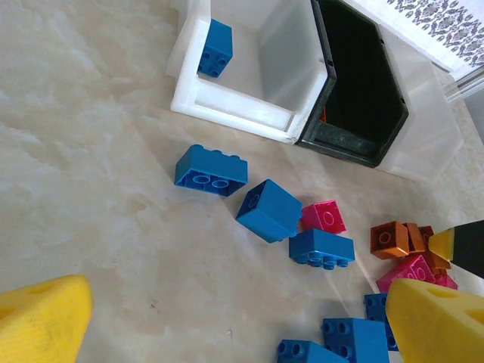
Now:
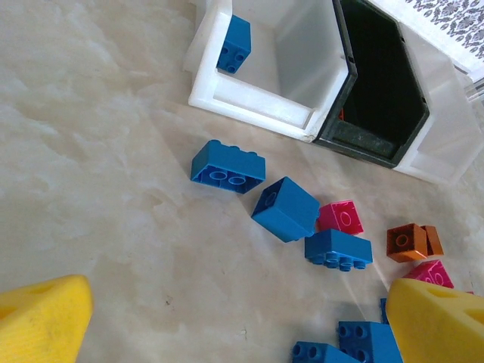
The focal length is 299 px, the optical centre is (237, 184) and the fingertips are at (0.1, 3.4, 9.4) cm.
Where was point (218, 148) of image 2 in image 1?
[200, 152]
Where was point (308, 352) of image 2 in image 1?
[291, 349]
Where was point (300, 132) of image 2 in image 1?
[282, 135]
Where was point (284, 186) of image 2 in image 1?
[267, 188]
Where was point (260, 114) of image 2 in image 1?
[242, 118]
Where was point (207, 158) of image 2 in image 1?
[189, 163]
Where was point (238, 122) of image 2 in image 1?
[221, 126]
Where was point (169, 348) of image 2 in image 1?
[154, 350]
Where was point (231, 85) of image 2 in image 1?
[212, 90]
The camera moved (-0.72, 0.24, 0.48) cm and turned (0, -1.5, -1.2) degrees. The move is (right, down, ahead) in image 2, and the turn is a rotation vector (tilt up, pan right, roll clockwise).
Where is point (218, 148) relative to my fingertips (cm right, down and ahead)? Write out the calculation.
Match in image 1: (200, 152)
Lens distortion: small
Corrected for the turn = (200, 152) rotated by (0, 1.5, 1.2) degrees = (209, 151)
Parallax in x = 209 - 218 = -9 px, too small to triangulate
Depth ≈ 21.2 cm
Right of the camera = (x - centre x) × depth / focal length = (218 - 237) × 21.2 / 299 = -1.3 cm
Down from the camera = (y - centre y) × depth / focal length = (148 - 184) × 21.2 / 299 = -2.6 cm
From the fingertips = (right, down, depth) - fingertips = (-1.3, -2.6, 21.2) - (0.1, 3.4, 9.4) = (-1.4, -6.0, 11.8) cm
Would closing now pinch that exact spot? no
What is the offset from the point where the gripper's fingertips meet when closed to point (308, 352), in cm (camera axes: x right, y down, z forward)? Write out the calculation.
Match in image 1: (291, 349)
Lens distortion: small, but the point shifts too little to triangulate reliably
Depth ≈ 20.1 cm
Right of the camera = (x - centre x) × depth / focal length = (308 - 237) × 20.1 / 299 = 4.8 cm
Down from the camera = (y - centre y) × depth / focal length = (352 - 184) × 20.1 / 299 = 11.3 cm
From the fingertips = (right, down, depth) - fingertips = (4.8, 11.3, 20.1) - (0.1, 3.4, 9.4) = (4.7, 7.9, 10.7) cm
Would closing now pinch that exact spot? no
